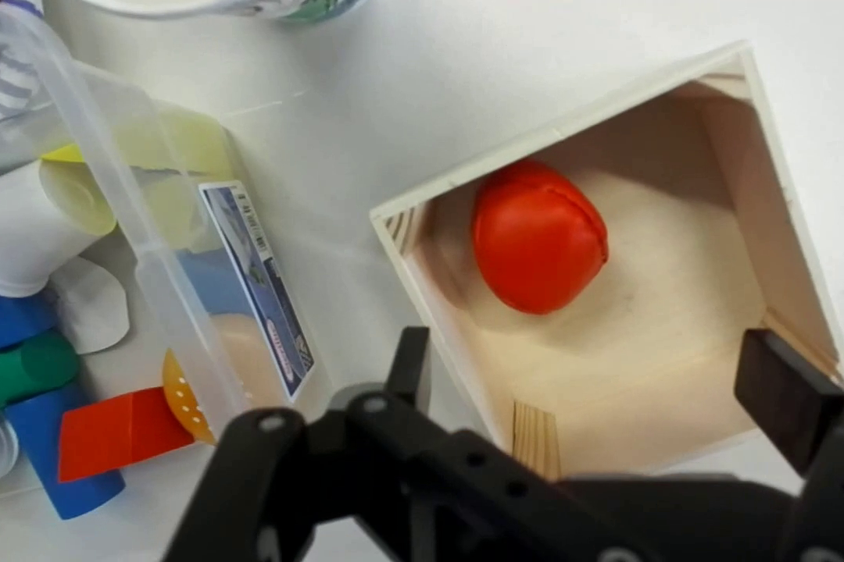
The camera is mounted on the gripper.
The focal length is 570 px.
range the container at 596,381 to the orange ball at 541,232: 10 centimetres
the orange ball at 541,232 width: 5 centimetres
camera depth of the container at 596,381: 27 centimetres
